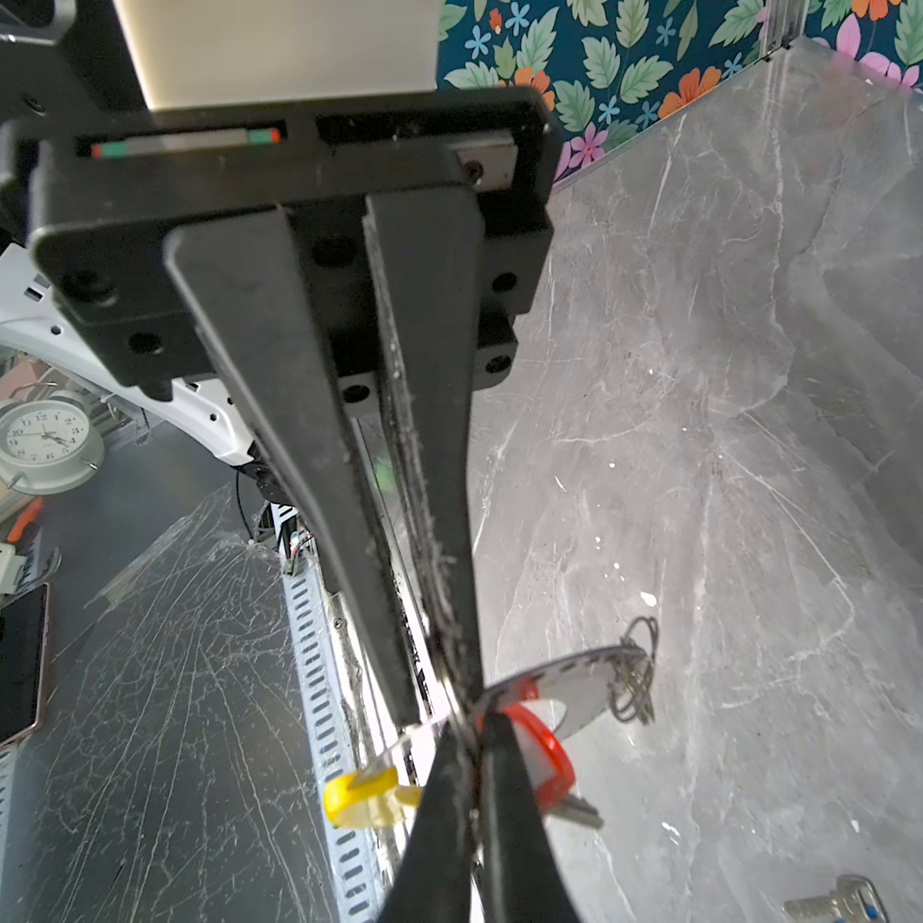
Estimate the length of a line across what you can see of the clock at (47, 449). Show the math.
Real span ≈ 12.1 cm
Edge pixels: (33, 400), (59, 491)
Span in pixels = sqrt((59 - 33)^2 + (491 - 400)^2) = 95 px
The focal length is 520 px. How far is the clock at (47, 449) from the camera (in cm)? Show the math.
Distance = focal length * real span / span in pixels = 520 * 12.1 / 95 = 66.2 cm
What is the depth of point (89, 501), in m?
0.688
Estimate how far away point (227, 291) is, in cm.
8.2
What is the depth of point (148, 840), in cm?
46.4
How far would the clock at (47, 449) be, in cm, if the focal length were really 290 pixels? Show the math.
Distance = focal length * real span / span in pixels = 290 * 12.1 / 95 = 36.9 cm
